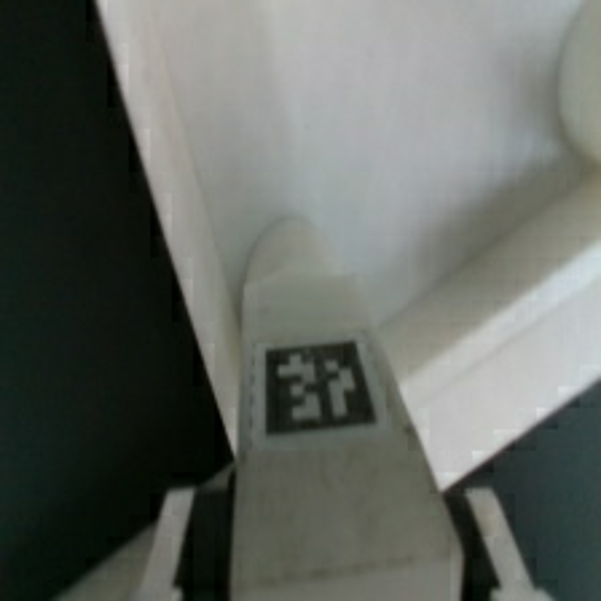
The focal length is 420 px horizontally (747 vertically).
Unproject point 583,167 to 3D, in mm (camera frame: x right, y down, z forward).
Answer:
(98, -25, 149)

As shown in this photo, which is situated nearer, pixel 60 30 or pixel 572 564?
pixel 60 30

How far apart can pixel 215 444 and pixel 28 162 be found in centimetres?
8.0

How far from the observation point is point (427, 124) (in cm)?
14.1

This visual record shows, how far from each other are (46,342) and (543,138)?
173 mm

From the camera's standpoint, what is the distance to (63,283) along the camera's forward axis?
0.140m

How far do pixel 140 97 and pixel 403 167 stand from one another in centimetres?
8.3

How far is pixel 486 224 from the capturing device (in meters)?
0.150

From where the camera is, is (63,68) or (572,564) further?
(572,564)

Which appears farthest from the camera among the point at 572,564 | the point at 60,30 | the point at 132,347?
the point at 572,564

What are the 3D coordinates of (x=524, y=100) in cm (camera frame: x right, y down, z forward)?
(7.4, -3.7, 14.3)

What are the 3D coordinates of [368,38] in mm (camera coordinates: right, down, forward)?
(20, -46, 134)

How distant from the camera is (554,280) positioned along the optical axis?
0.420ft

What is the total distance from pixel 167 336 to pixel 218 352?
34 mm

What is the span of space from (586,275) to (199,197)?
0.394 feet

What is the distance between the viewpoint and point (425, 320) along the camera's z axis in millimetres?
144

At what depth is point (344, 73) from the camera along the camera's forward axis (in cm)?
13.5

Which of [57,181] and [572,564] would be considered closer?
[57,181]

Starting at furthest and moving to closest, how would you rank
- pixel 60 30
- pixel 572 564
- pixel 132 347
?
pixel 572 564, pixel 132 347, pixel 60 30

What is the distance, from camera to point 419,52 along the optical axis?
13.6 cm

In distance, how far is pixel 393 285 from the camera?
0.151 meters

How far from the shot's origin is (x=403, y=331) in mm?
145

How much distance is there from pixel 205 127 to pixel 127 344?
5.1 cm
